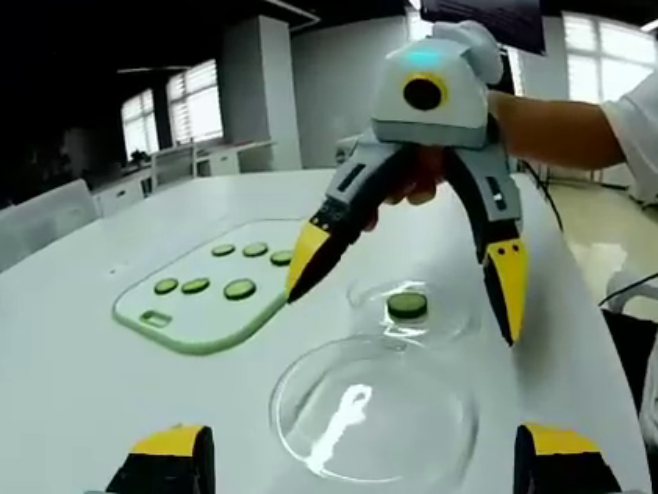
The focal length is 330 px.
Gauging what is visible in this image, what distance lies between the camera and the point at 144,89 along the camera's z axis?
4713mm

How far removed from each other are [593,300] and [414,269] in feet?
0.576

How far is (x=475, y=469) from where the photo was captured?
11.6cm

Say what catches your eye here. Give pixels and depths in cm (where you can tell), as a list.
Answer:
- petri dish (404, 310): 24.1 cm
- white tabletop (39, 386)
- pale green cutting board (199, 304): 28.9 cm

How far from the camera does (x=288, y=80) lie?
4.335 meters

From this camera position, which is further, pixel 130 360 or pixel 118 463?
pixel 130 360

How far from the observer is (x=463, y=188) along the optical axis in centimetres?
19.9

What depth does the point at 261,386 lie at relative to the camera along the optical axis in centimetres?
19.2

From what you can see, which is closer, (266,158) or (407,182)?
(407,182)

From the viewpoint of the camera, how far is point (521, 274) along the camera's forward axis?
0.151 meters

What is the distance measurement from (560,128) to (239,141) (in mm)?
4640

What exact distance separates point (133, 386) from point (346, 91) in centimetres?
509.9

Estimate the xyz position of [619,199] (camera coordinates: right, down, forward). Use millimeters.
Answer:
(3594, -684, 2917)

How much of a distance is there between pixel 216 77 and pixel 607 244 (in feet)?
16.753

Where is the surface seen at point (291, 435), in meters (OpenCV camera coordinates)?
(-0.022, 0.098, 0.154)

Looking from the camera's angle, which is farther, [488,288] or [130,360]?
[130,360]

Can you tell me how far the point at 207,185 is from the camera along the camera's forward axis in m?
1.033

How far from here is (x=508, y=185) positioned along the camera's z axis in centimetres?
17.7
